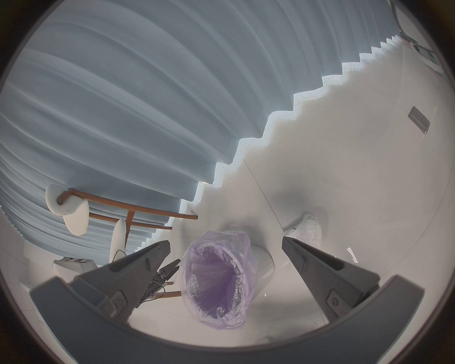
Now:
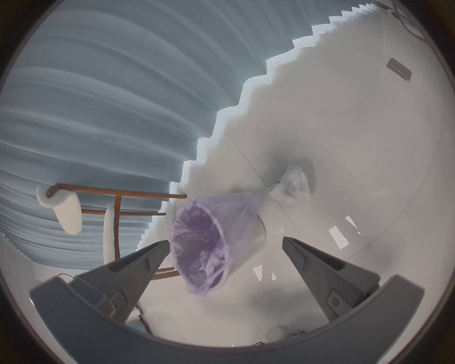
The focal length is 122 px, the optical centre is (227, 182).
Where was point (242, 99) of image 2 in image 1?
[265, 131]
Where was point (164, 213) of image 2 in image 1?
[170, 227]
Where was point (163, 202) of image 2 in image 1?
[171, 217]
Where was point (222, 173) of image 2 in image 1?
[237, 203]
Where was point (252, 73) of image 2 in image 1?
[278, 107]
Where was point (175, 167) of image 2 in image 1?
[190, 187]
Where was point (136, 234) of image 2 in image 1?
[138, 240]
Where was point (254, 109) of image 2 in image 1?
[277, 144]
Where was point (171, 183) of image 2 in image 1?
[182, 201]
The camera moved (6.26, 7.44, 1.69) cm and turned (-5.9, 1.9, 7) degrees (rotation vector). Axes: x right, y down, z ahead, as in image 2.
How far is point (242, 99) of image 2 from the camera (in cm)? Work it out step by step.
Match in image 1: (265, 131)
Lens distortion: too large to triangulate
Depth ≈ 54.9 cm
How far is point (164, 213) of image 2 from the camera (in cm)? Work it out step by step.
Match in image 1: (170, 227)
Lens distortion: too large to triangulate
Depth ≈ 89.6 cm
